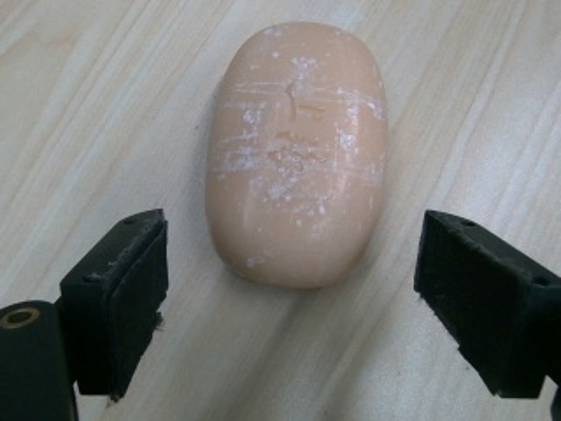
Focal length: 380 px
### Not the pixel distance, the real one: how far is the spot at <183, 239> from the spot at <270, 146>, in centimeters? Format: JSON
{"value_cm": 5}

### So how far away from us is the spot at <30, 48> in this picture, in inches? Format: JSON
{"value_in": 6}

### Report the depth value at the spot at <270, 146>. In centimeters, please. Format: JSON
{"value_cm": 12}

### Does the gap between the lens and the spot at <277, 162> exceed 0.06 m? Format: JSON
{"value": true}

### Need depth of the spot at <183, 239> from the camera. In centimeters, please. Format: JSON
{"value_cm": 14}

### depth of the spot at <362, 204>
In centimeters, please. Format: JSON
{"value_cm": 11}

